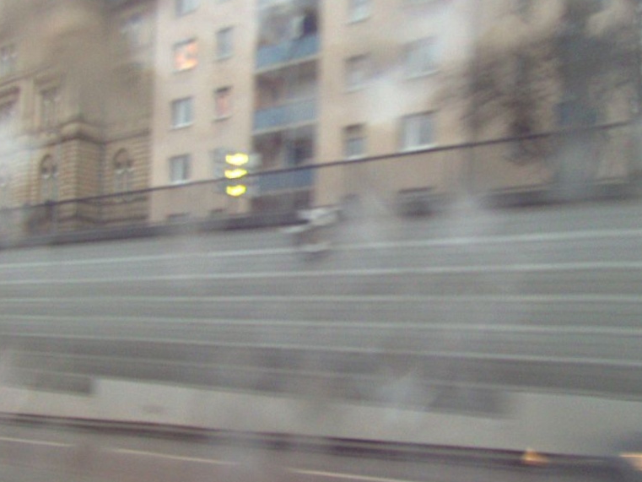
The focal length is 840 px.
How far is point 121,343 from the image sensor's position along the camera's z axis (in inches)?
841

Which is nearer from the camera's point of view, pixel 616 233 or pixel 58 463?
pixel 616 233

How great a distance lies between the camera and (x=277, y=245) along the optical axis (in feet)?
59.9

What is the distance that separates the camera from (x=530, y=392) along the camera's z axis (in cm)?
1415

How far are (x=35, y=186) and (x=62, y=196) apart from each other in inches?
115

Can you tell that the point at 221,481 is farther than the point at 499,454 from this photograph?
Yes

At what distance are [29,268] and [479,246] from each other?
14.8 meters

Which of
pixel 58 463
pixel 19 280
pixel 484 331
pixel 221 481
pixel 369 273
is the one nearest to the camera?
pixel 484 331

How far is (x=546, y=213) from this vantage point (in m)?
14.4

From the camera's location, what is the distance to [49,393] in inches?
915

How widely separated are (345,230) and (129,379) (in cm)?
750

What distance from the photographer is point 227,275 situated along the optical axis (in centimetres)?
1913

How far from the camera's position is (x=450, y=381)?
15.2 metres

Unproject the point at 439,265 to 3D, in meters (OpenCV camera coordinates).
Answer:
(2.18, 0.45, 15.60)

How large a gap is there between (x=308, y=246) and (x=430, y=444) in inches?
191

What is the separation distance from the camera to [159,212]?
4398 cm

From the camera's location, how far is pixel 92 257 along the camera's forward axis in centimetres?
2268

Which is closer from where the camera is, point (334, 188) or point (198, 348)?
point (198, 348)

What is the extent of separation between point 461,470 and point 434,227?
4.33 meters

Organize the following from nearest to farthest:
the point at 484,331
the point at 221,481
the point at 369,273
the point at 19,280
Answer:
1. the point at 484,331
2. the point at 369,273
3. the point at 221,481
4. the point at 19,280

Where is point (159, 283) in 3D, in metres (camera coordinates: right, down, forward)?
(-4.01, 1.02, 20.73)

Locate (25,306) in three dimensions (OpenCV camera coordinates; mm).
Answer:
(-8701, 1868, 24459)

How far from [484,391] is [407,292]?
2.42 metres
